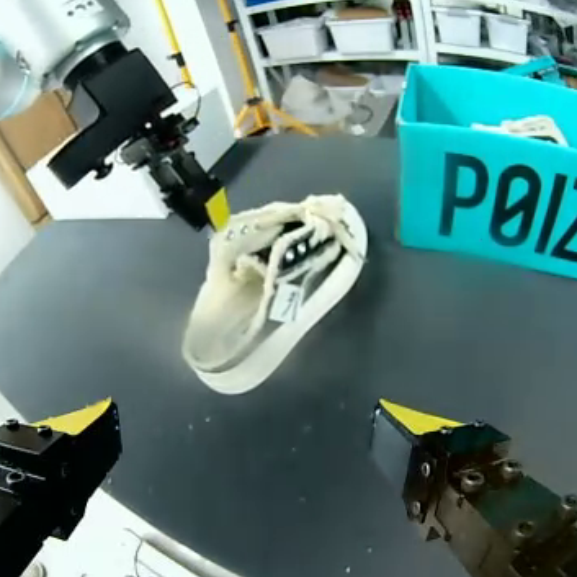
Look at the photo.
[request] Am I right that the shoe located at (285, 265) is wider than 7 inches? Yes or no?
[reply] No
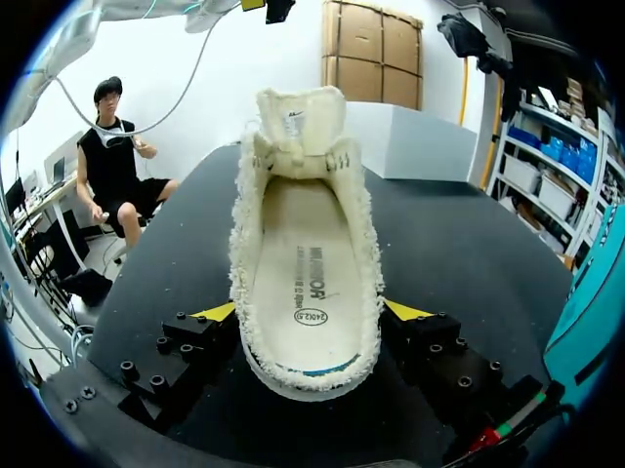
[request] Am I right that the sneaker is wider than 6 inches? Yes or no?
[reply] No
